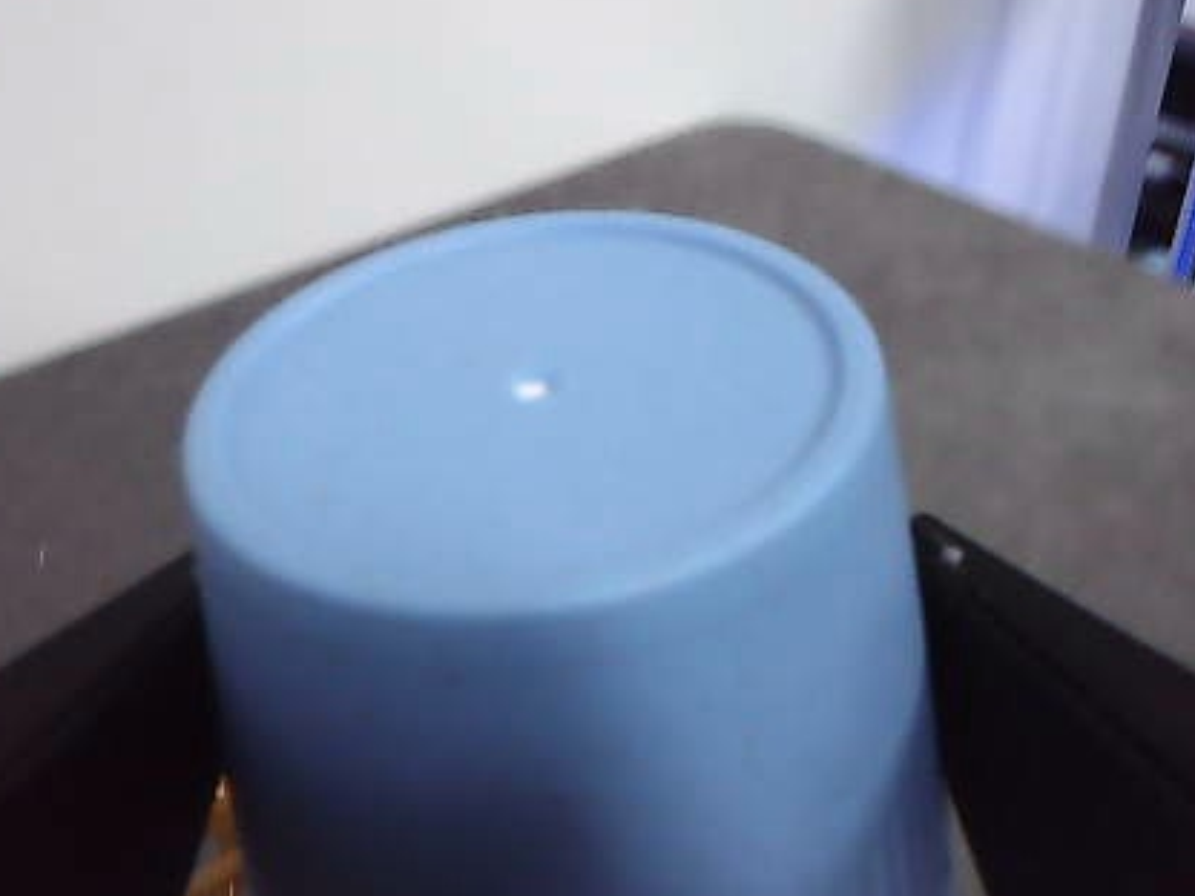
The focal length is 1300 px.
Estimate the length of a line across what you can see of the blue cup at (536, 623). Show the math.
Real size: about 5.4 cm
Endpoints: (215, 663), (913, 578)
Size in pixels = sqrt((913 - 215)^2 + (663 - 578)^2) = 703 px
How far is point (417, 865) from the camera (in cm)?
9.2
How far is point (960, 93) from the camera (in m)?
1.09
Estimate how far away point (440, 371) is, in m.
0.10
